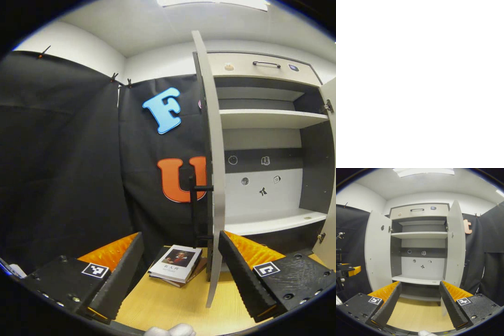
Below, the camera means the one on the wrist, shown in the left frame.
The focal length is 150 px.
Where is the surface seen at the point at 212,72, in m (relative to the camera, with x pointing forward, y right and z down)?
(0.382, 0.136, -0.360)

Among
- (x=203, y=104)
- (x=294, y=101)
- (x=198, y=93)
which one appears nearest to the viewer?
(x=203, y=104)

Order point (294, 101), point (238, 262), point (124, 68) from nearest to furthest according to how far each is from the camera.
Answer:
point (238, 262) < point (294, 101) < point (124, 68)

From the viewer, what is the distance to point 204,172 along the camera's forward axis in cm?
87.0

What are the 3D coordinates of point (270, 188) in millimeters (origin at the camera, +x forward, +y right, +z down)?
(609, 503, 114)

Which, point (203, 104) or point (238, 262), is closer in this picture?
point (238, 262)

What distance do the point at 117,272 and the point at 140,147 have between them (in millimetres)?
903

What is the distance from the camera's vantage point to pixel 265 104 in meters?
0.575

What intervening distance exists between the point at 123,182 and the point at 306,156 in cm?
106.7

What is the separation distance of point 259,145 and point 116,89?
0.978m

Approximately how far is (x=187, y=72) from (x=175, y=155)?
29.86 inches

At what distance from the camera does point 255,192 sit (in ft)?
2.083

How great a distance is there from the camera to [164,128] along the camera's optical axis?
93.2cm

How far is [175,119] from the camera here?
36.03 inches

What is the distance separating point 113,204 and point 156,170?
1.179ft

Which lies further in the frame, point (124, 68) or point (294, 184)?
point (124, 68)

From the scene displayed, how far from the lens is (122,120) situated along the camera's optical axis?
0.928 metres

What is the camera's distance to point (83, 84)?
62.8 cm

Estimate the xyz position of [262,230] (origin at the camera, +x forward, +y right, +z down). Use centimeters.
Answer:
(39.3, 31.7, 24.6)

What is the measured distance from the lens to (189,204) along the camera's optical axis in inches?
34.91

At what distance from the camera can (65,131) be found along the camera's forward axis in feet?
1.897

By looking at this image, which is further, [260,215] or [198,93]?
[198,93]

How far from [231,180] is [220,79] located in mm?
511
